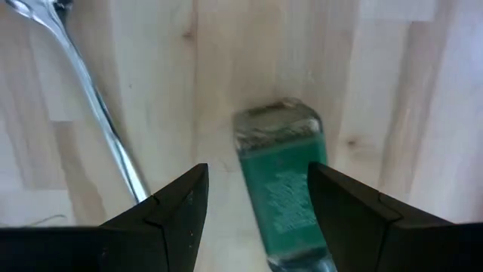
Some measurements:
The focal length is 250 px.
the metal spoon located at (106,129) sideways correction ... 94 millimeters to the left
left or right from the jaws to the small green spice jar located at (286,181) ... Right
fingers to the small green spice jar located at (286,181) forward along the approach axis ... 9 millimeters
remaining stroke from the fingertips to the metal spoon located at (106,129) ... 48 millimeters
the metal spoon located at (106,129) height off gripper centerline, wrist view ... 5 millimeters up
